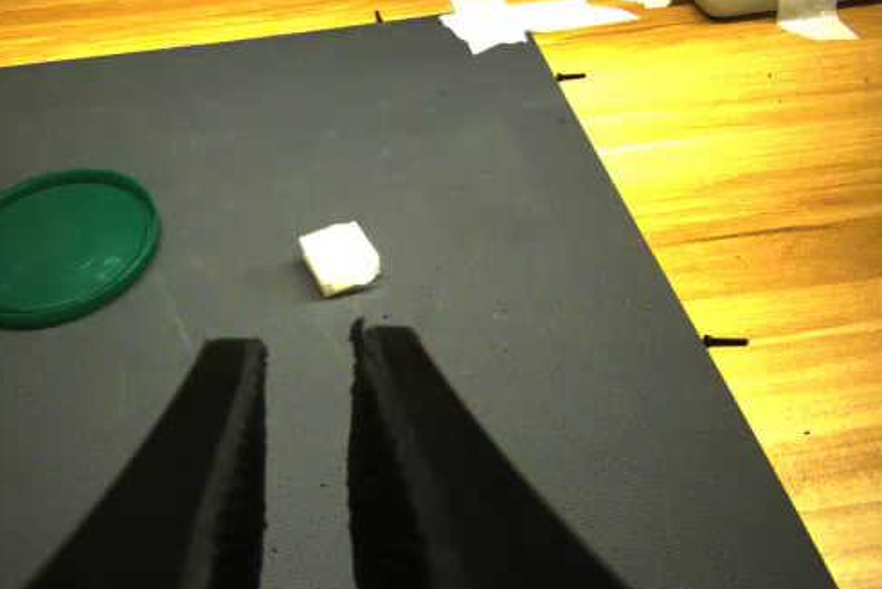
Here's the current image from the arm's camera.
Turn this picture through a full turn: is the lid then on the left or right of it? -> left
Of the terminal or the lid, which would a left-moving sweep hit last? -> the lid
